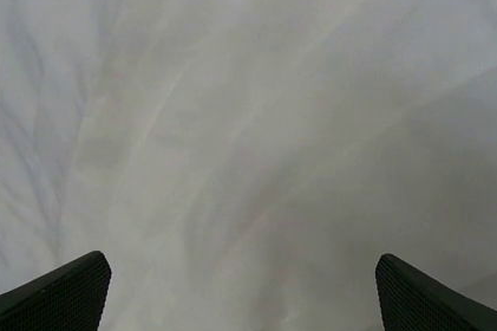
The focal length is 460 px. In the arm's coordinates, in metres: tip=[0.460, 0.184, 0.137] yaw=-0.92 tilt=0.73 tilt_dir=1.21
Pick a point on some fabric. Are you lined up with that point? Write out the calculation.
Fabric: at (250, 108)
Going straight down, the gripper lands at: (344, 185)
Gap right in the picture ≈ -0.053 m
Gap up in the picture ≈ 0.041 m
Picture right, in the arm's axes = (cos(yaw), sin(yaw)) = (cos(-0.92), sin(-0.92)) = (0.606, -0.796)
Picture up, in the arm's axes = (-sin(yaw), cos(yaw)) = (0.796, 0.606)
Move = gap right · picture right + gap up · picture up = -0.053 · (0.606, -0.796) + 0.041 · (0.796, 0.606) = (0.001, 0.067) m
Goal = tip + move = (0.460, 0.184) + (0.001, 0.067) = (0.461, 0.251) m
Distance to move = √(0.001² + 0.067²) = 0.067 m
Lined up (within 0.02 m)? 0.067 ≥ 0.02, so no
